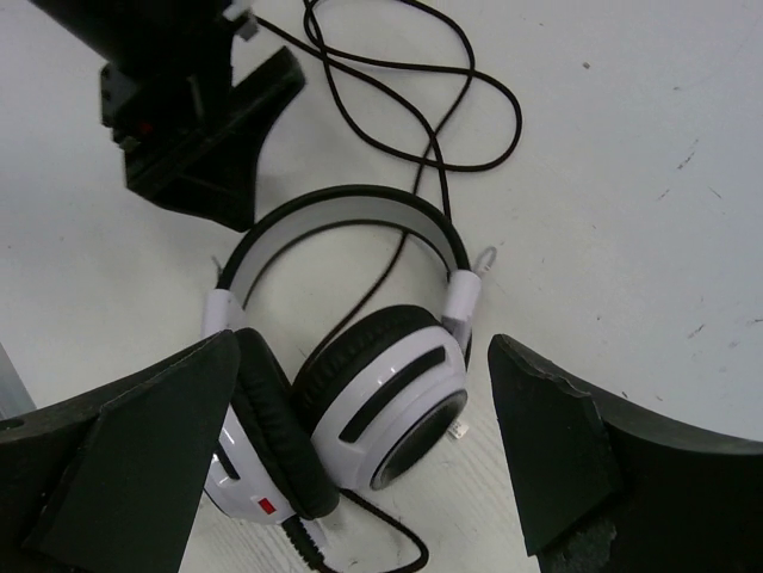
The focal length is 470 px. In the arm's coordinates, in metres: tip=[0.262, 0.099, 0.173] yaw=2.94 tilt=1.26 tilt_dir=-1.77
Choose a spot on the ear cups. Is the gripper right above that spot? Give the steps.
Ear cups: pixel (379, 399)
Spot straight below the gripper: (366, 379)
Gap right in the image: about 0.006 m
Gap up in the image: about -0.008 m
Image right, in the arm's axes = (cos(yaw), sin(yaw)) = (cos(2.94), sin(2.94)) = (-0.980, 0.200)
Image up, in the arm's axes = (-sin(yaw), cos(yaw)) = (-0.200, -0.980)
Move = gap right * image right + gap up * image up = 0.006 * (-0.980, 0.200) + (-0.008) * (-0.200, -0.980) = (-0.004, 0.009) m
Goal = tip + move = (0.262, 0.099) + (-0.004, 0.009) = (0.258, 0.108) m
Length of the move = sqrt((-0.004)^2 + 0.009^2) = 0.010 m
Lined up (within 0.02 m)? 0.010 < 0.02, so yes
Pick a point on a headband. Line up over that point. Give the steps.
Headband: pixel (346, 213)
Spot straight below the gripper: (366, 379)
Gap right in the image: about -0.019 m
Gap up in the image: about 0.129 m
Image right, in the arm's axes = (cos(yaw), sin(yaw)) = (cos(2.94), sin(2.94)) = (-0.980, 0.200)
Image up, in the arm's axes = (-sin(yaw), cos(yaw)) = (-0.200, -0.980)
Move = gap right * image right + gap up * image up = -0.019 * (-0.980, 0.200) + 0.129 * (-0.200, -0.980) = (-0.007, -0.130) m
Goal = tip + move = (0.262, 0.099) + (-0.007, -0.130) = (0.255, -0.031) m
Length of the move = sqrt((-0.007)^2 + (-0.130)^2) = 0.130 m
Lined up before moving (within 0.02 m)? 0.130 >= 0.02, so no
